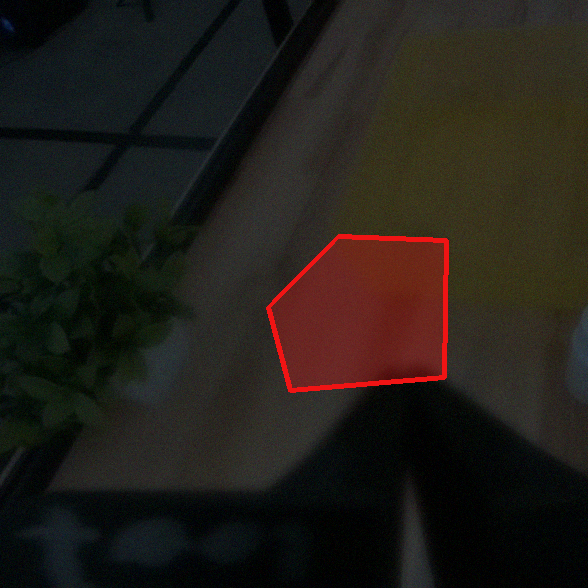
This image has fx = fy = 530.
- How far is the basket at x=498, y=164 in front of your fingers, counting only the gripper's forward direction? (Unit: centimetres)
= 37.8
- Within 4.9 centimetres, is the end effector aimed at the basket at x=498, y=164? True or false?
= false
